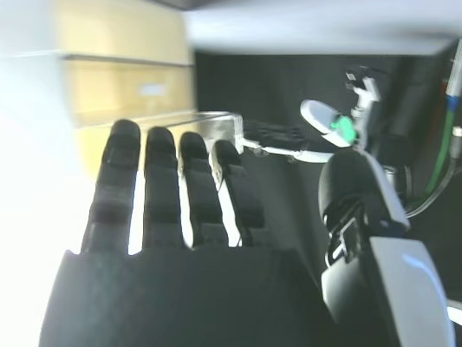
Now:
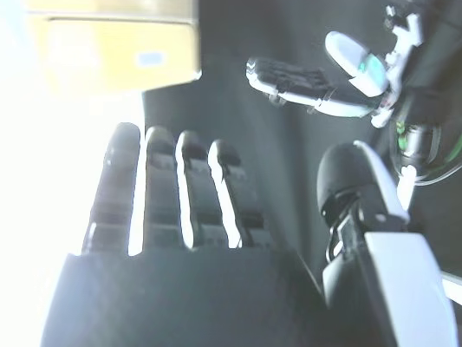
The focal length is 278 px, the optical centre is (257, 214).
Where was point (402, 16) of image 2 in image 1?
[359, 79]
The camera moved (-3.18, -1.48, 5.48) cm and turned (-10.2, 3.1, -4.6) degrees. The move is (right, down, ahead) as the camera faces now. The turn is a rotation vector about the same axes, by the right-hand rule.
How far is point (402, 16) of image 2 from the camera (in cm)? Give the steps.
Same point in image 1: (359, 79)
Lens distortion: too large to triangulate
Estimated depth ≈ 36.7 cm
